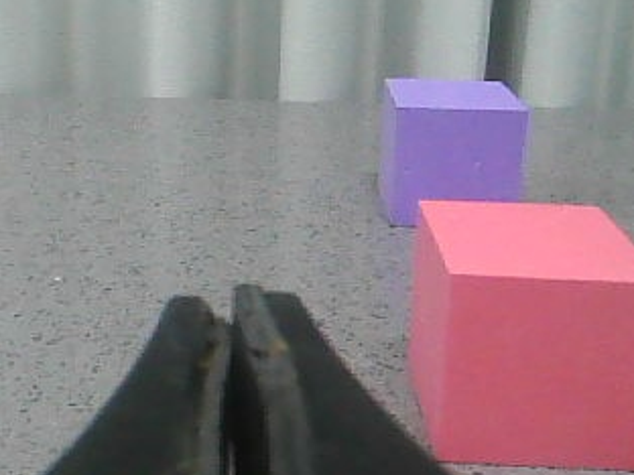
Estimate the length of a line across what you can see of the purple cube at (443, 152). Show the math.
Physical span ≈ 6.5 cm
Edge pixels: (383, 152), (523, 152)
Span in the image = 523 - 383 = 140 px
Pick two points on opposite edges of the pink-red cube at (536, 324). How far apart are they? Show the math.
Physical span ≈ 8.2 cm
Edge pixels: (530, 463), (543, 204)
Span in the image = sqrt((543 - 530)^2 + (463 - 204)^2) = 259 px
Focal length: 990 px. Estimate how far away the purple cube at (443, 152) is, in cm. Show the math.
Distance from the camera = focal length * physical span / span in the image = 990 * 6.5 / 140 = 46.0 cm
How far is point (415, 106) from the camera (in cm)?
46.6
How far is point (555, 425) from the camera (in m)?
0.290
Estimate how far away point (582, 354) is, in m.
0.284
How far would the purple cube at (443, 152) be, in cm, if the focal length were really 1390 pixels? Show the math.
Distance from the camera = focal length * physical span / span in the image = 1390 * 6.5 / 140 = 64.5 cm
